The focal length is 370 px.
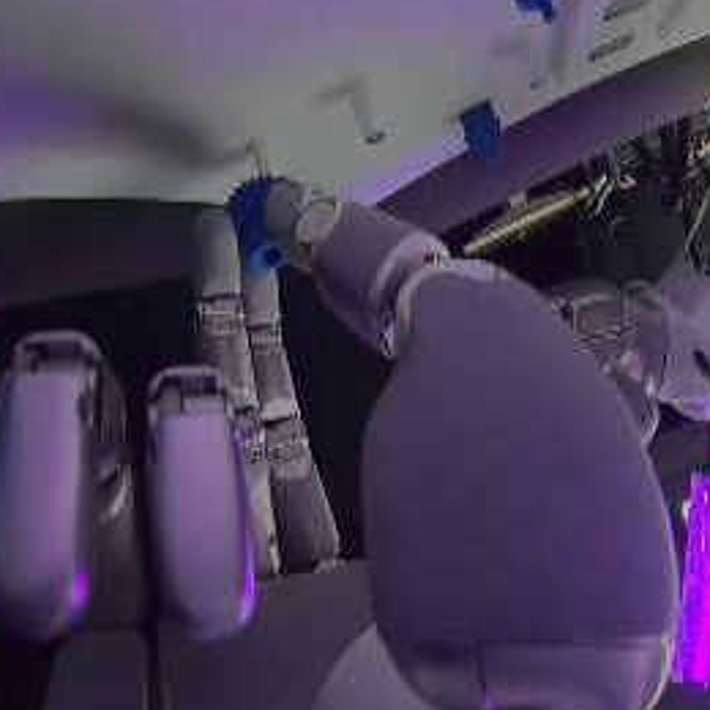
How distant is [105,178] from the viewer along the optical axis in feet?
0.331

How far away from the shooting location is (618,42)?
0.428ft

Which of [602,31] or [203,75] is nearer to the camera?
[203,75]

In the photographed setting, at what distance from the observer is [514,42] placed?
12.9 centimetres

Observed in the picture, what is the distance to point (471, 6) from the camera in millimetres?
101

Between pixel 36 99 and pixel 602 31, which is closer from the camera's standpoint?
pixel 36 99

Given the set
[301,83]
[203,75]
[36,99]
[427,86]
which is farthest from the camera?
[427,86]

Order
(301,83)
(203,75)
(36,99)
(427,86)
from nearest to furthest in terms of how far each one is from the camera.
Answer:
1. (36,99)
2. (203,75)
3. (301,83)
4. (427,86)

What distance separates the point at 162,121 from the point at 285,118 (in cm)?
4.8

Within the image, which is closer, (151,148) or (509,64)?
(151,148)

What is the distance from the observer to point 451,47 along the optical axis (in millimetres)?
122

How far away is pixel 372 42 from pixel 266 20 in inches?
1.62

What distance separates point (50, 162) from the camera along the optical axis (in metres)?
0.078

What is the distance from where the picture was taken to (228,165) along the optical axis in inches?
5.43

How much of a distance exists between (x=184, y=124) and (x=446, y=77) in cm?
11.0

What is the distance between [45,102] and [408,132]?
167 mm

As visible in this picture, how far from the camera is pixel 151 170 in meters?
0.113

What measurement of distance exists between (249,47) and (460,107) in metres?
0.131

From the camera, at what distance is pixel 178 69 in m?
0.080

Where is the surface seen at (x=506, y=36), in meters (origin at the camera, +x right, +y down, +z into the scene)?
(0.063, -0.105, 0.124)

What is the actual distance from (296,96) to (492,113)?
11.9cm

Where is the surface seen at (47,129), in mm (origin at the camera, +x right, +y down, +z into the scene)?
(-79, -47, 68)

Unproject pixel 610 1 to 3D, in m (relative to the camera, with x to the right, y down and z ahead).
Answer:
(0.101, -0.110, 0.099)
